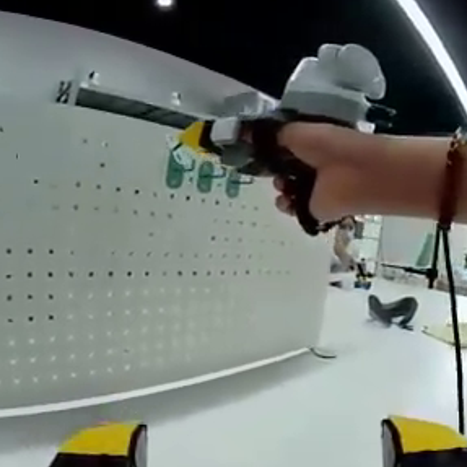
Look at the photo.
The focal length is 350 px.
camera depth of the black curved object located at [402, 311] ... 103.3 centimetres
